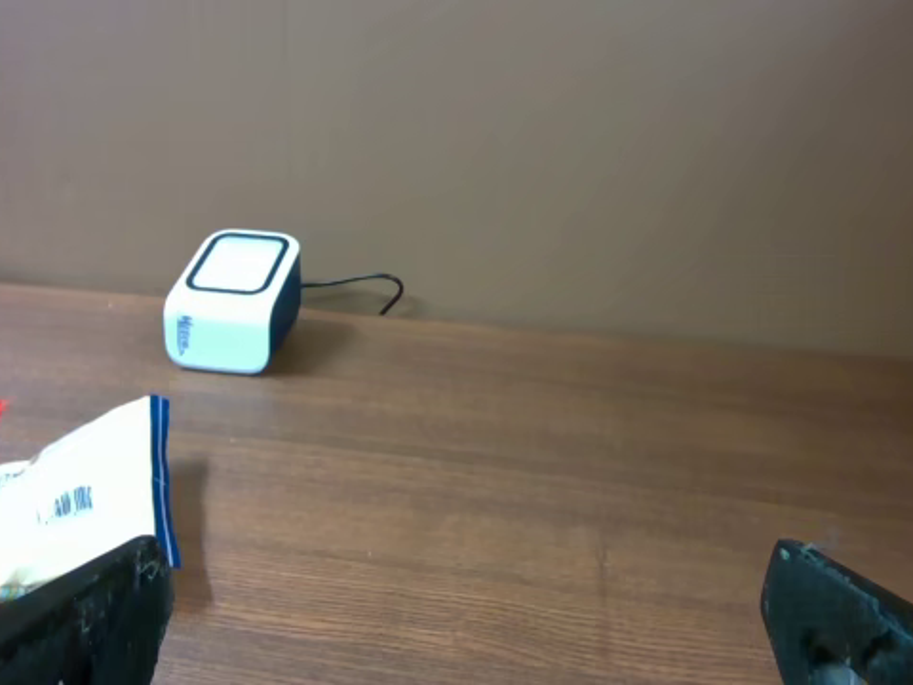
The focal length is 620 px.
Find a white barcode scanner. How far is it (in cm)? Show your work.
Location: (234, 295)
Edge pixels: (169, 293), (300, 308)
Apparent size = sqrt((300 - 169)^2 + (308 - 293)^2) = 132 px
Physical size ≈ 10.6 cm
Distance = focal length * physical size / apparent size = 620 * 10.6 / 132 = 49.8 cm
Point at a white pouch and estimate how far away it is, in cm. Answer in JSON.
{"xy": [52, 507], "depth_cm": 29.6}
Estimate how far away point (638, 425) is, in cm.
47.6
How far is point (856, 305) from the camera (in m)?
0.598
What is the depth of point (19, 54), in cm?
56.9
